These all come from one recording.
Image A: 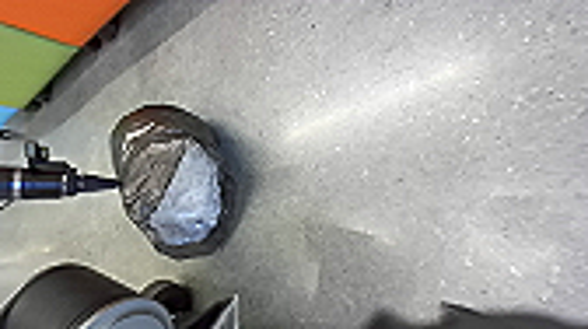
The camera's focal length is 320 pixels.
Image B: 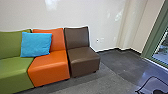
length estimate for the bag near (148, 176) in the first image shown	0.34 m.
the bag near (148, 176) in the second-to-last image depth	0.61 m.
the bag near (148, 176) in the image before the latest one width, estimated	0.20 m.
